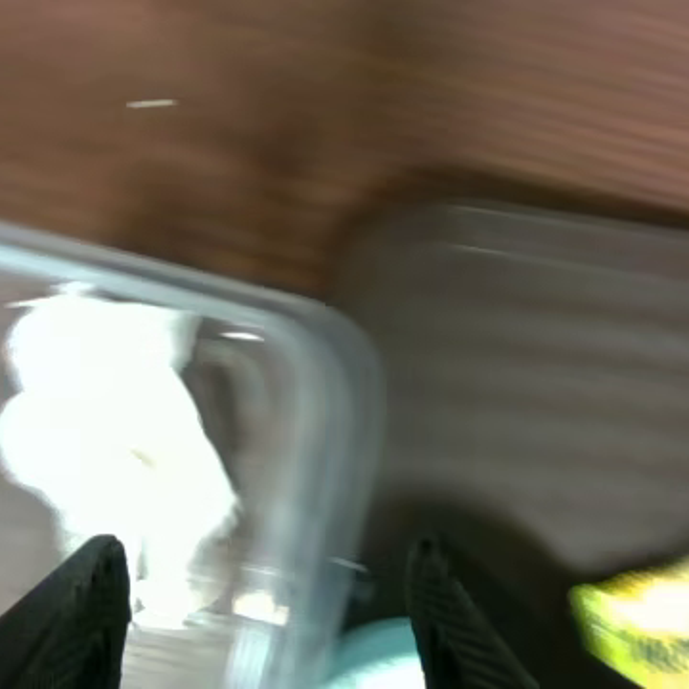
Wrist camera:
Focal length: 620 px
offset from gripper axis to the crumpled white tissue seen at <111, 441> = left by 2.1 inches; down by 2.1 inches
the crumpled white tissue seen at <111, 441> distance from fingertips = 5.2 inches
